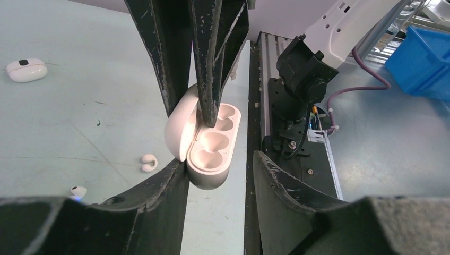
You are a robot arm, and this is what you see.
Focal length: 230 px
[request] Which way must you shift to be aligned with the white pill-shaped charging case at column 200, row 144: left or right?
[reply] left
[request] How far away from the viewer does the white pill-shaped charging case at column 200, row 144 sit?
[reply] 5.0 inches
